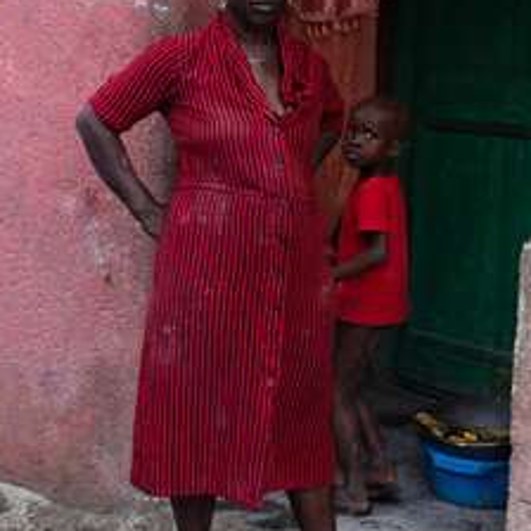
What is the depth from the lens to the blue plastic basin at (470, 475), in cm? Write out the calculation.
Edges: (422, 463), (509, 479)
Real span across the view: about 29.5 cm
Span in pixels = sqrt((509 - 422)^2 + (479 - 463)^2) = 88 px
Focal length: about 1250 px
Depth = focal length * real span / span in pixels = 1250 * 29.5 / 88 = 419.0 cm
